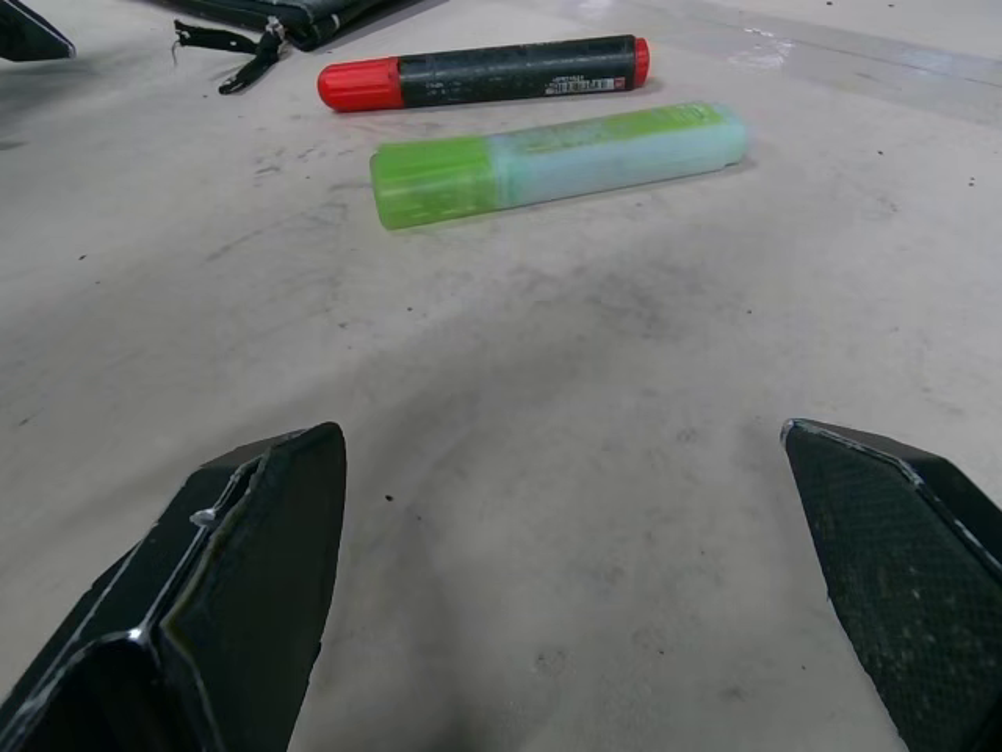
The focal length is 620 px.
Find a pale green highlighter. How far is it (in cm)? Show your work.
Location: (446, 179)
Endpoints: (373, 189), (745, 138)
Apparent span = √((745 - 373)² + (189 - 138)²) = 375 px
True span ≈ 10.9 cm
Distance from the camera = focal length × true span / apparent span = 620 × 10.9 / 375 = 18.0 cm
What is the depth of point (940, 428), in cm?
11.3
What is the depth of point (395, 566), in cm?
10.2
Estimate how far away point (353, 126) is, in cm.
21.8
